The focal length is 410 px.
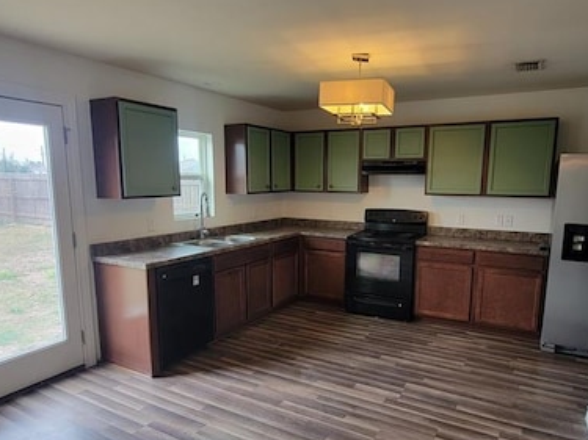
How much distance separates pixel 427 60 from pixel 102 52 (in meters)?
2.37

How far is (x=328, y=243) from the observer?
486cm

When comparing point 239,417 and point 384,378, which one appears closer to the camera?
point 239,417

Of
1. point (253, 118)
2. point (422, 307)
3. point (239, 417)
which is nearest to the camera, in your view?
point (239, 417)

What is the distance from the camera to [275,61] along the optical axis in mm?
3215

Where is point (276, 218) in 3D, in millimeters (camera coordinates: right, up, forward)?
(-216, 11, 5612)

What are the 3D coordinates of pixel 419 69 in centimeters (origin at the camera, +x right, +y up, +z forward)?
(104, 123, 335)

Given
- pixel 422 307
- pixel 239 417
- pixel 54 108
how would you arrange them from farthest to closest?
1. pixel 422 307
2. pixel 54 108
3. pixel 239 417

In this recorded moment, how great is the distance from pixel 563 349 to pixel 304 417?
8.25 feet

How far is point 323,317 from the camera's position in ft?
14.7

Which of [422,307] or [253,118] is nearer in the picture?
[422,307]

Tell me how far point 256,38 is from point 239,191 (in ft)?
7.12

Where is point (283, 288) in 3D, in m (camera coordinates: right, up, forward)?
(-0.11, -0.82, 4.77)

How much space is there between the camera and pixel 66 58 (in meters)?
3.14

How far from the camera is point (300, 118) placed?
5.60m

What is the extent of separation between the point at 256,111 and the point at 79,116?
91.7 inches

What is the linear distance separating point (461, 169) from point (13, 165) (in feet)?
12.9

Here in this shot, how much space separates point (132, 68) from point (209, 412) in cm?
276

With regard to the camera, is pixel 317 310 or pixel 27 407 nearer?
pixel 27 407

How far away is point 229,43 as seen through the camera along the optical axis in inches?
110

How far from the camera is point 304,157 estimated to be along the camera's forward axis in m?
5.25

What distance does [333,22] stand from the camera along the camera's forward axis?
237 cm

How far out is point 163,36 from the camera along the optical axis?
2.70m
